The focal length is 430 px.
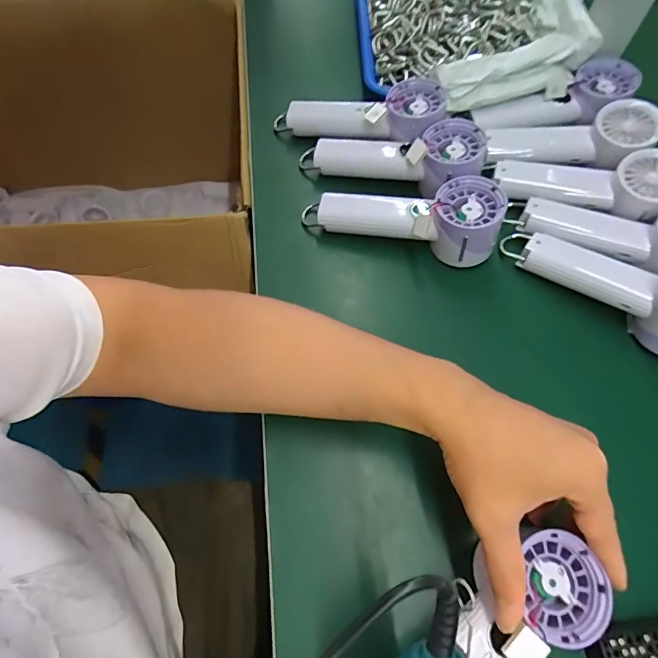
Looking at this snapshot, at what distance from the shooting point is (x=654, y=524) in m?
0.387

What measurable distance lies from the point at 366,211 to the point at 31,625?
406 millimetres

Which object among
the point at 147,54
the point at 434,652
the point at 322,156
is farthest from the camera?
the point at 147,54

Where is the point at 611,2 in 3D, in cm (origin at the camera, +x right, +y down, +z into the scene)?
(29.4, -33.9, 44.8)

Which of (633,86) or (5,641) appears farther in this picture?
(633,86)

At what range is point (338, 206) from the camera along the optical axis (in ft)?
1.430

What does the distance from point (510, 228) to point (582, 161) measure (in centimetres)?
10.7

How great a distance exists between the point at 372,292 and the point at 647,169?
0.288 metres

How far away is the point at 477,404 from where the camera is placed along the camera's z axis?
0.271 m

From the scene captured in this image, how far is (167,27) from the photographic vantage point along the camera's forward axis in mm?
703

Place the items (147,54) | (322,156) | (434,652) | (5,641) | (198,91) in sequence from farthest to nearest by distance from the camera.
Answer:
(198,91)
(147,54)
(322,156)
(5,641)
(434,652)

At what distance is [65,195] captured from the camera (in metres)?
0.970

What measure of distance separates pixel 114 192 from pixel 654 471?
1.088 metres

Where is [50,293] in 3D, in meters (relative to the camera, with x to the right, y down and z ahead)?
(-0.170, -0.021, 0.263)

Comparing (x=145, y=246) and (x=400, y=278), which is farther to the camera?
(x=145, y=246)

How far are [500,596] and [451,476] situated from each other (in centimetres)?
7.0

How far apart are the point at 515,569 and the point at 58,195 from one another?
1.108m

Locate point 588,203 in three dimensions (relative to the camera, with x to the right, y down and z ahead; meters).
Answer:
(0.264, -0.128, 0.437)

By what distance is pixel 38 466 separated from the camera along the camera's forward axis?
296 millimetres

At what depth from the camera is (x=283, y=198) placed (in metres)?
0.505

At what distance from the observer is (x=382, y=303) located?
0.424 m

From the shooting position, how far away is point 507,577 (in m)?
0.249

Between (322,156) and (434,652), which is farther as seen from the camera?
(322,156)
